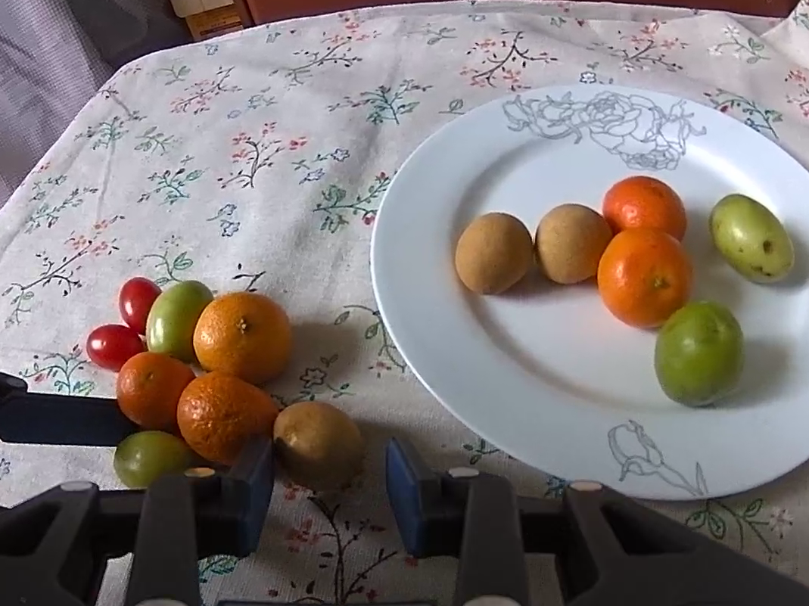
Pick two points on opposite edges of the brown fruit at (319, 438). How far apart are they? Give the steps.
Real size ≈ 2.4 cm
Endpoints: (319, 402), (319, 492)
Size in the image = 492 − 402 = 90 px
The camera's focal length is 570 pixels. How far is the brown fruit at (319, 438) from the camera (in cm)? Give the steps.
Depth = focal length × real size ÷ size in the image = 570 × 2.4 ÷ 90 = 15.2 cm
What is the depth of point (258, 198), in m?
0.271
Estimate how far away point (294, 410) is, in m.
0.148
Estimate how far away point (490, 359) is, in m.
0.175
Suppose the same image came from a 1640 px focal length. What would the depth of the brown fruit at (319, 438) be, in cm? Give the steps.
Depth = focal length × real size ÷ size in the image = 1640 × 2.4 ÷ 90 = 43.7 cm
